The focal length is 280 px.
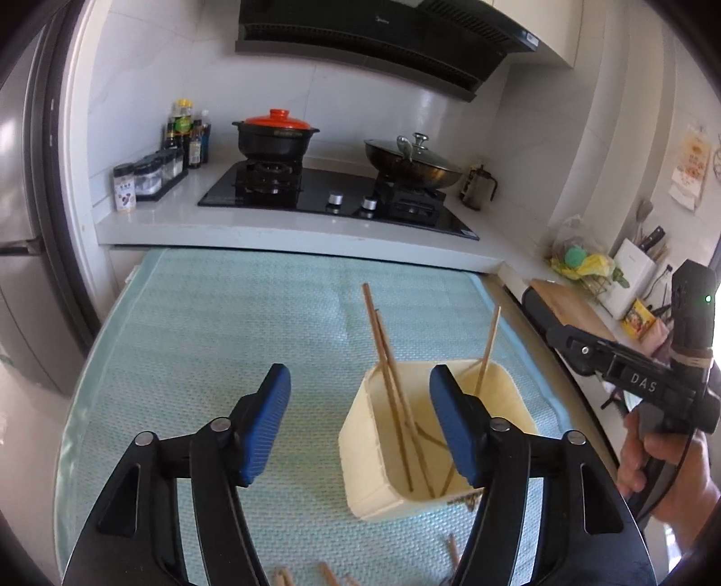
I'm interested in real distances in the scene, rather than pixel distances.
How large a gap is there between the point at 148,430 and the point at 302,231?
17.19 inches

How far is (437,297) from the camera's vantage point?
562 millimetres

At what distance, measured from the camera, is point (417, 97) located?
2.775 ft

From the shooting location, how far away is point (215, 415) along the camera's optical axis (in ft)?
0.888

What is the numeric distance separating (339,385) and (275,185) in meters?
0.552

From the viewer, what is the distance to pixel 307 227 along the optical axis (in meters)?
0.548

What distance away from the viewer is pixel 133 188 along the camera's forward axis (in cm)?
44.2

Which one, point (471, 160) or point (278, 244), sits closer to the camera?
point (278, 244)

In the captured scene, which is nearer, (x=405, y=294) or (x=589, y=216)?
(x=405, y=294)

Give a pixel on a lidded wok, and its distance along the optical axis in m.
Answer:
[412, 160], 0.638 m

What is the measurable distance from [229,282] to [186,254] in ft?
0.437

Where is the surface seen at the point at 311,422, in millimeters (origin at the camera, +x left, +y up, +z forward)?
(55, -144, 300)

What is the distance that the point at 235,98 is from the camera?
2.393 ft

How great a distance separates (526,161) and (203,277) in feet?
3.498

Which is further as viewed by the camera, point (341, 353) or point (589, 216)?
point (589, 216)

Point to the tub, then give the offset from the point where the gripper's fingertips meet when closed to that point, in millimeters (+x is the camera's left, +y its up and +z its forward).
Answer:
(371, 447), offset (-11, -76, 56)

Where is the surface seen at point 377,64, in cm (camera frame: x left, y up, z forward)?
(-6.5, 78.5, 68.5)

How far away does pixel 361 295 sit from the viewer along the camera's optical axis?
51.0cm

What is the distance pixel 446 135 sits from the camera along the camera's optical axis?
0.959 meters

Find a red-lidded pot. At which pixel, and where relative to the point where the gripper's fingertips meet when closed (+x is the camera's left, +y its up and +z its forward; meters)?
(277, 135), offset (0.201, 0.446, 0.463)
